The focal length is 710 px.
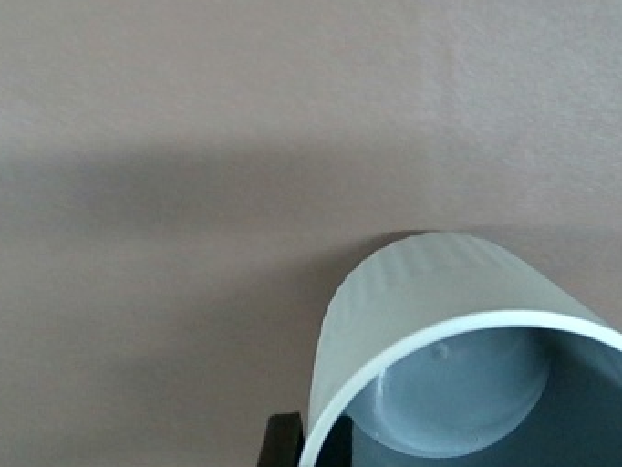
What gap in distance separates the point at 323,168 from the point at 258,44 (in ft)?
0.148

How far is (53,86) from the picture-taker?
23.6 cm

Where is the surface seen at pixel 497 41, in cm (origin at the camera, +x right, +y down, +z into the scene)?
(5.9, -6.1, 21.7)

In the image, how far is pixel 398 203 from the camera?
0.228 m

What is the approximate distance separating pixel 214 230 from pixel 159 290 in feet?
0.092

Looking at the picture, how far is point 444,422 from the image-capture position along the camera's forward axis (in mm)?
229

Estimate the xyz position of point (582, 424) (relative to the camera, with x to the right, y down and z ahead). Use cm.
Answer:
(7.6, 5.3, 19.3)

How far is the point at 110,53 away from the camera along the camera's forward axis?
9.12 inches

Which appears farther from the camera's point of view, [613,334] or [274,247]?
[274,247]

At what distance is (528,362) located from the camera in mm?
224

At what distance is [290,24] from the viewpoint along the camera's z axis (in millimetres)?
224

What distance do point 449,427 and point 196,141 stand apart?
0.408 ft

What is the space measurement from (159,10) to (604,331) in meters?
0.171

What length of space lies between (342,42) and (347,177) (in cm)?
4.3

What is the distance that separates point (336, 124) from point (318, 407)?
0.112 meters

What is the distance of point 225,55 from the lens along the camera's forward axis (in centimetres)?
22.8

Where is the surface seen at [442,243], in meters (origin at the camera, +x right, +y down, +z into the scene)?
(0.040, 0.003, 0.212)

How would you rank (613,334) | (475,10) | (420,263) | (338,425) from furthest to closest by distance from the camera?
(475,10) → (420,263) → (338,425) → (613,334)

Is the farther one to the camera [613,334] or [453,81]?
[453,81]

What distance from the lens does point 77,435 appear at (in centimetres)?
25.3

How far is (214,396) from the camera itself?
245mm

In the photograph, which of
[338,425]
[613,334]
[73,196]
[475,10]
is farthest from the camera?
[73,196]

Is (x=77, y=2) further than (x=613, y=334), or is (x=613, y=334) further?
(x=77, y=2)
